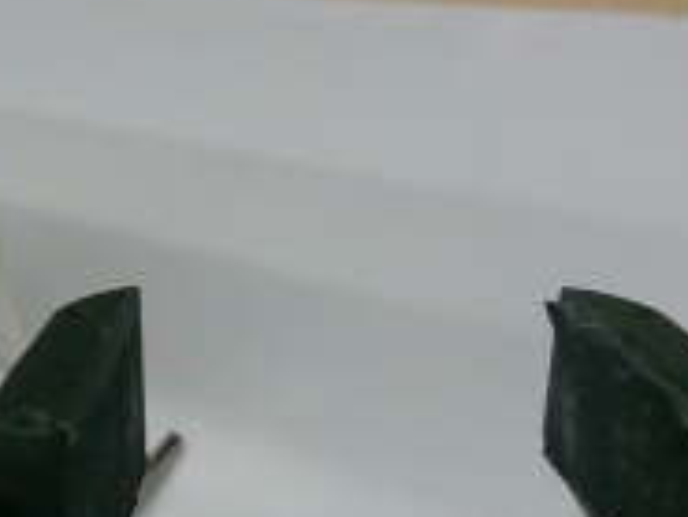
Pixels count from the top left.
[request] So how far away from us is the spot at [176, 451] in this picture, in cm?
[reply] 24.5
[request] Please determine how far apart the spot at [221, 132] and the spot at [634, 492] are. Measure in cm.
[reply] 33.0
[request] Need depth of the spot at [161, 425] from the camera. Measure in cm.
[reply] 25.3
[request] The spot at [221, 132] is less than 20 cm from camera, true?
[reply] No
